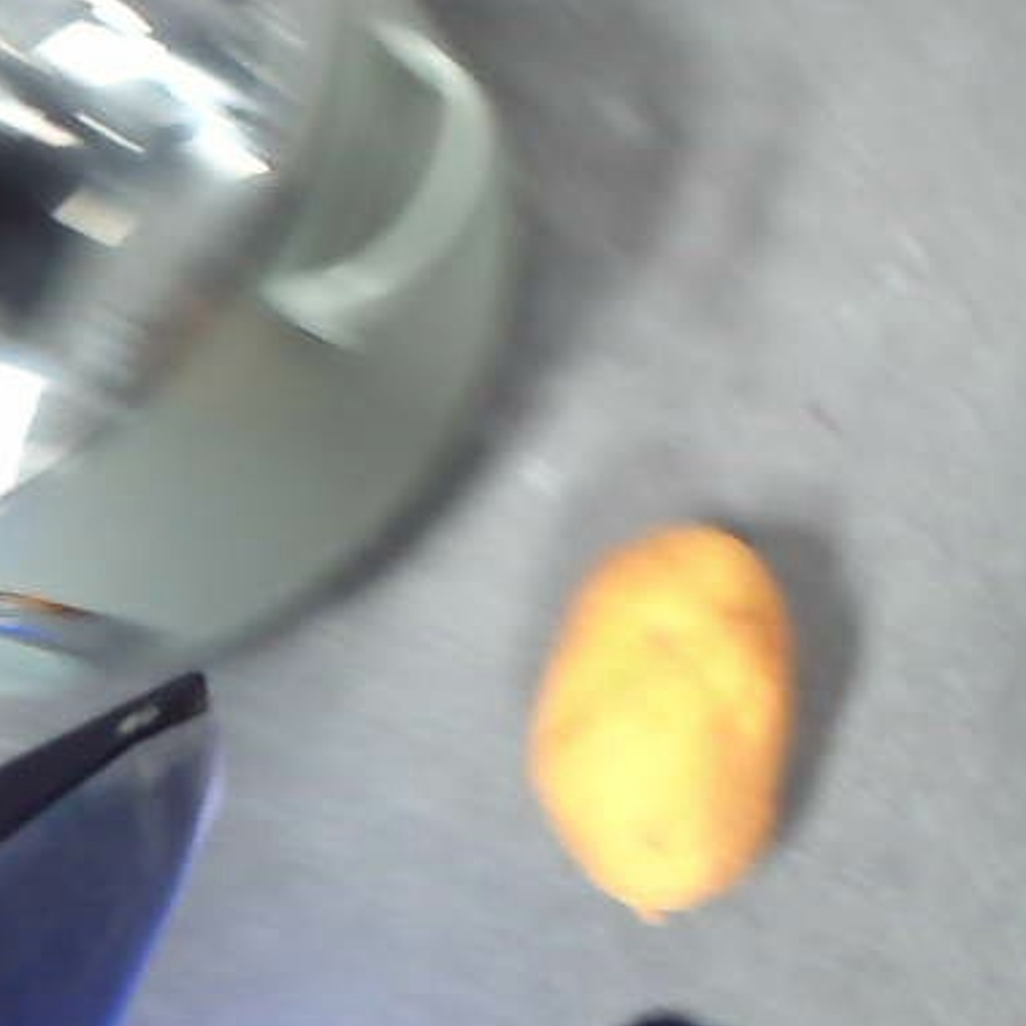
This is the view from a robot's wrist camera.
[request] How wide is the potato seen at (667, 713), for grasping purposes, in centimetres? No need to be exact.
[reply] 7
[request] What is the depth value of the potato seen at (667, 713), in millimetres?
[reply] 289
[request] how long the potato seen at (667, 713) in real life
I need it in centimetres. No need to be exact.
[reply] 9
